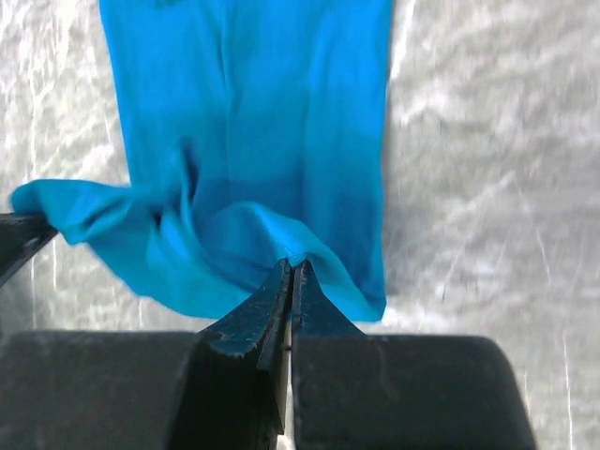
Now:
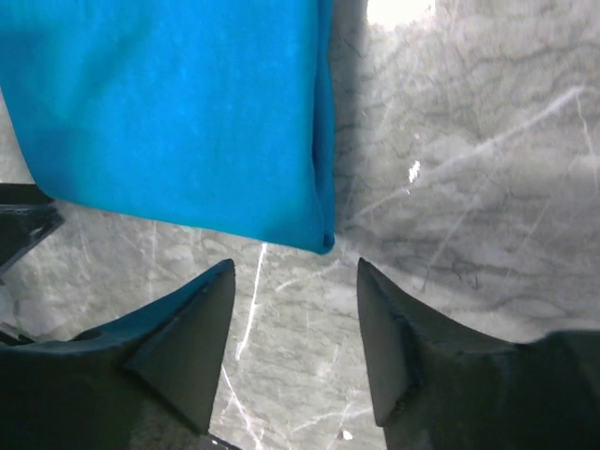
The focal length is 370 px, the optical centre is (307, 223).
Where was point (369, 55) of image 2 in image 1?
[402, 159]
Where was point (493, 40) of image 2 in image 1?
[469, 151]
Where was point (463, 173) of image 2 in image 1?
[461, 221]
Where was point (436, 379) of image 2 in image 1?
on the gripper
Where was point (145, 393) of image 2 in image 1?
on the gripper
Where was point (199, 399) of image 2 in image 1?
on the gripper
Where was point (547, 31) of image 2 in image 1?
[494, 147]
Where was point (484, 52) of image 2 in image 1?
[465, 157]
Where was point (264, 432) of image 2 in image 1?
out of view
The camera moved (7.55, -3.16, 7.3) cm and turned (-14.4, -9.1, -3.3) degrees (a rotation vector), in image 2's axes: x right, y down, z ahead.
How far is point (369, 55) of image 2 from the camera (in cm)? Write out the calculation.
In image 1: (402, 159)
Lens distortion: small
Corrected for the turn = (402, 159) rotated by (14.4, 9.1, 3.3) degrees = (486, 58)
Parallax in x = 486 - 369 = 117 px
Pixels from centre = 486 - 307 = 179 px
Depth = (focal length × move right - pixels from centre × move ahead) / parallax = (370 × 7.55 - 179 × 7.3) / 117 = (2793.5 - 1306.7) / 117 = 1486.8 / 117 = 12.7 cm
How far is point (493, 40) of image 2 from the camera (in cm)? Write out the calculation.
In image 1: (469, 151)
Lens distortion: small
Corrected for the turn = (469, 151) rotated by (14.4, 9.1, 3.3) degrees = (572, 48)
Parallax in x = 572 - 493 = 79 px
Pixels from centre = 572 - 307 = 265 px
Depth = (focal length × move right - pixels from centre × move ahead) / parallax = (370 × 7.55 - 265 × 7.3) / 79 = (2793.5 - 1934.5) / 79 = 859 / 79 = 10.9 cm
